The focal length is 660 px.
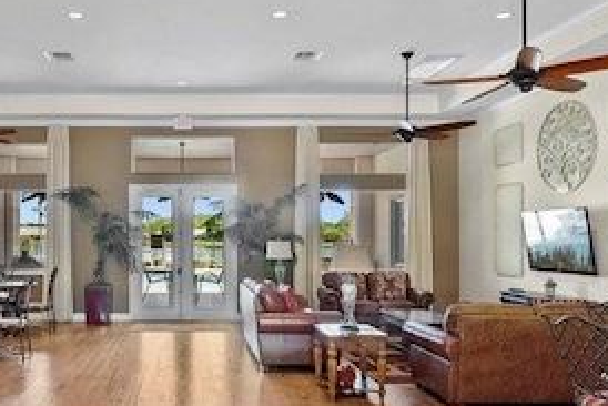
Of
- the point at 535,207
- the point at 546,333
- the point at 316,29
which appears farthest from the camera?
the point at 535,207

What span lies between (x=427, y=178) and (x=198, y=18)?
599cm

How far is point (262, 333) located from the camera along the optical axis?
23.0ft

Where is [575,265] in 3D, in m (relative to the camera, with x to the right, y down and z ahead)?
(3.08, 0.75, 8.41)

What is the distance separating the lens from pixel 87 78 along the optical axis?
918cm

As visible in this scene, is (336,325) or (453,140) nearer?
(336,325)

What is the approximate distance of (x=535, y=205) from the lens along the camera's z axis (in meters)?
9.52

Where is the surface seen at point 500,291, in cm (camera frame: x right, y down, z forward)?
(284, 135, 1057)

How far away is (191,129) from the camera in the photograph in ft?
36.9

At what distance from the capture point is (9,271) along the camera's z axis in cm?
1095

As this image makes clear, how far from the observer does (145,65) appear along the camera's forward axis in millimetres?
8620

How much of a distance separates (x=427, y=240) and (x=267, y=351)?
5.31 m

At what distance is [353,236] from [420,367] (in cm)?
603

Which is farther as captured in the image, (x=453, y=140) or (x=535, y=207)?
(x=453, y=140)

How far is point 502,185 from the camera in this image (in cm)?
1044

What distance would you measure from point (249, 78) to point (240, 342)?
378 cm

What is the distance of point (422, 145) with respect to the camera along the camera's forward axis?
11.9 m

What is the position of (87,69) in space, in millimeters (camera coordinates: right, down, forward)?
(-2977, -1833, 8701)

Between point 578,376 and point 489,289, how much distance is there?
734 centimetres

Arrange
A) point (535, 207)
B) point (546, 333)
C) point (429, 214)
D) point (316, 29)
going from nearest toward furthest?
point (546, 333), point (316, 29), point (535, 207), point (429, 214)

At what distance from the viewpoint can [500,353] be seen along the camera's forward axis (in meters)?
5.79

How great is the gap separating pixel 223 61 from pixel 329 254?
4.38 m

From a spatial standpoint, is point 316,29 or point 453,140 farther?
point 453,140
